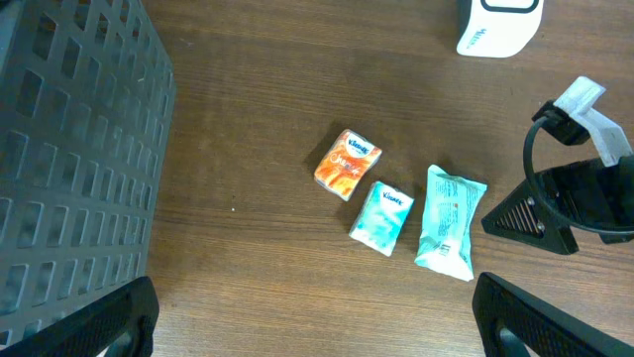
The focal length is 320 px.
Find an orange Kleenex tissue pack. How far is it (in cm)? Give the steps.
Location: (351, 158)
Edge pixels: (328, 190), (364, 139)
Size in the image = sqrt((364 - 328)^2 + (190 - 139)^2) = 62 px
Real size: about 7.9 cm
Depth = focal length * real size / size in the image = 320 * 7.9 / 62 = 40.8 cm
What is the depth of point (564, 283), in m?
0.399
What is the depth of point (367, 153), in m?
0.399
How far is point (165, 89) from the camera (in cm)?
39.3
